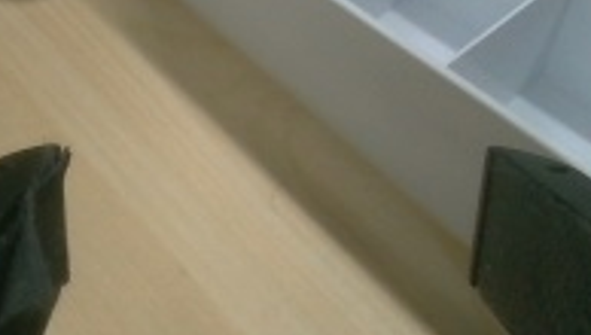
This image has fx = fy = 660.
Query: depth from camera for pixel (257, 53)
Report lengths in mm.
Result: It's roughly 245 mm from the lens.
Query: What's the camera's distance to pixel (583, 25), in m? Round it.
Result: About 0.22 m from the camera.
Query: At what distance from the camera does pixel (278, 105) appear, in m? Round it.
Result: I'd say 0.25 m.
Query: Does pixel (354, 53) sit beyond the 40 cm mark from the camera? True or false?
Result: false
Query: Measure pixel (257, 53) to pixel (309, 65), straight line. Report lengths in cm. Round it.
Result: Approximately 4 cm.
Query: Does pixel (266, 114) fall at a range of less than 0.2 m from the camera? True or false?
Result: false
